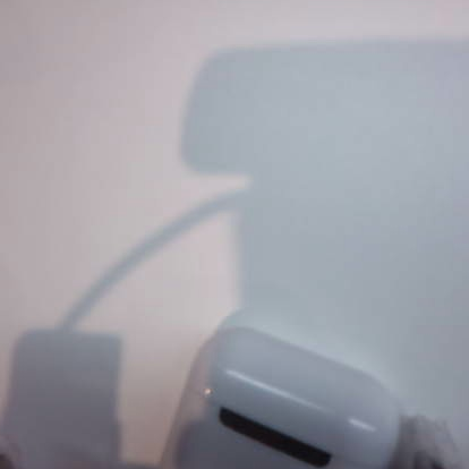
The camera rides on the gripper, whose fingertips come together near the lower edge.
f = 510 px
The small white wireless headphone case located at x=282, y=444: left or right of the hand?
A. left
B. right
B
